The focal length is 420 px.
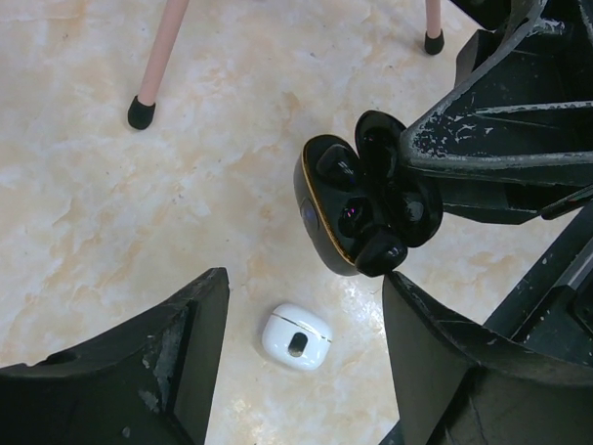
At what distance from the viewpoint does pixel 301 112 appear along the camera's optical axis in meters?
0.401

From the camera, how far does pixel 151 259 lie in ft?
1.118

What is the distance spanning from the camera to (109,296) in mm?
327

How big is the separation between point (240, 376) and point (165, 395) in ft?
0.875

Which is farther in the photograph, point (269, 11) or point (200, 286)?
point (269, 11)

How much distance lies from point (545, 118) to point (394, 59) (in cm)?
31.5

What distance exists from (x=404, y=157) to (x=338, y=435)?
0.918 feet

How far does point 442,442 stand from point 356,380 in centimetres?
28.6

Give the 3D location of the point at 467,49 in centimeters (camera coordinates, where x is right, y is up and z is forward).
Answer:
(9.0, 9.1, 22.0)

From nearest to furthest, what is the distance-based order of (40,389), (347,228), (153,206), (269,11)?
(40,389) < (347,228) < (153,206) < (269,11)

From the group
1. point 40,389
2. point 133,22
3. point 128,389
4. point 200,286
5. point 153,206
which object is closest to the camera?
point 40,389

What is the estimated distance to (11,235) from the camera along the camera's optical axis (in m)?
0.322

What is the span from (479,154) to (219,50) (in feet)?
1.044

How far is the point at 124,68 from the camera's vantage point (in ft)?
1.224

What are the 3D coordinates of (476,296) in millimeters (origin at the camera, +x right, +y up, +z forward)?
(171, -71, 397)

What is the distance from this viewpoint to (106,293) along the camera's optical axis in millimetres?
327

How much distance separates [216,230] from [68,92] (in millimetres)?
171

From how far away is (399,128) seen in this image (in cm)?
15.3

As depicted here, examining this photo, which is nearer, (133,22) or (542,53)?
(542,53)

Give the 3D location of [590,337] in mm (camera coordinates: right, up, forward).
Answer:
(292, -114, 409)

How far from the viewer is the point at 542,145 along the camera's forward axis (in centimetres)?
15.3

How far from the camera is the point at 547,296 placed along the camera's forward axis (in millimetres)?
419

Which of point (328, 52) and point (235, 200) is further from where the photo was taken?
point (328, 52)
